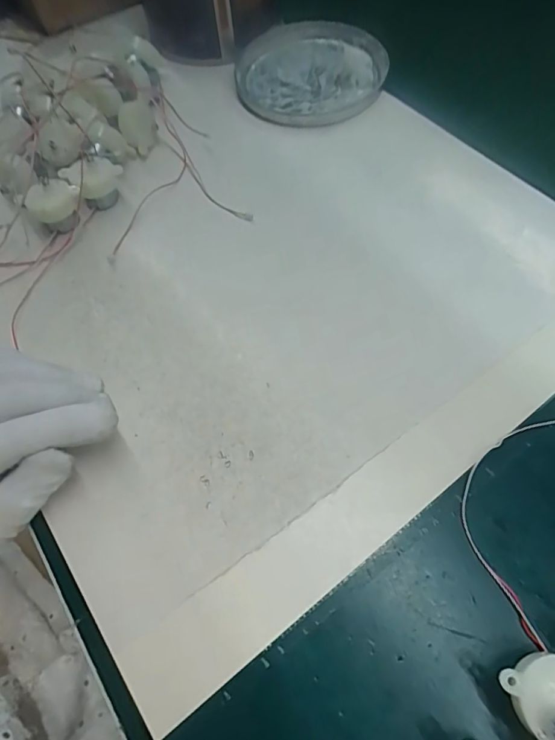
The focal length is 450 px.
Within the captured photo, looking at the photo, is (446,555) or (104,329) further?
(104,329)

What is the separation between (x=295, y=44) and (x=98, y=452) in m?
0.406

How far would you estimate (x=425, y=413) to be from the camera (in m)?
0.256

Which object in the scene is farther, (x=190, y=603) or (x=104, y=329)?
(x=104, y=329)

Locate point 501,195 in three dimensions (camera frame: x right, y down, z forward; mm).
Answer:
(156, -122, 316)

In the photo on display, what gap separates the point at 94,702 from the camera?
0.309 m

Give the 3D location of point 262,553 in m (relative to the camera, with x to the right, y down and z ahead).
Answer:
(-0.007, 0.091, 0.226)

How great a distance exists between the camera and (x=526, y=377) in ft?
0.858

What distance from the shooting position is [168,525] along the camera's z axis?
234 mm

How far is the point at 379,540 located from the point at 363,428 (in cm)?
5.9

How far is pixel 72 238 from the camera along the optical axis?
32.9 centimetres

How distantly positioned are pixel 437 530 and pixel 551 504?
0.196 feet

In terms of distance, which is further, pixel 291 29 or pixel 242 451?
pixel 291 29

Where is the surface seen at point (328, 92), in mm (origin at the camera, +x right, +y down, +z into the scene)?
(45, -243, 399)

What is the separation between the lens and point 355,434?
253 mm

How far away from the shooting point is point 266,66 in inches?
16.39

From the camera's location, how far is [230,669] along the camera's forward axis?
0.206 m

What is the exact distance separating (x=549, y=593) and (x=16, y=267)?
37.1cm

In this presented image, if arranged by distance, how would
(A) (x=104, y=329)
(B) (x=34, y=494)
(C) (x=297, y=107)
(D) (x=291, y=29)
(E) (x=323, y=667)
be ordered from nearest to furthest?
(E) (x=323, y=667) < (B) (x=34, y=494) < (A) (x=104, y=329) < (C) (x=297, y=107) < (D) (x=291, y=29)

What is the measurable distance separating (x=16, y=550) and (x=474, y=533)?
0.348 metres

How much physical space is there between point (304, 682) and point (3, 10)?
59.8 centimetres

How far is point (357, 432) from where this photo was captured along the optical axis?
254mm

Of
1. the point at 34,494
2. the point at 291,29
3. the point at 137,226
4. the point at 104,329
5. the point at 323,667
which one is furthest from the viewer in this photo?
the point at 291,29
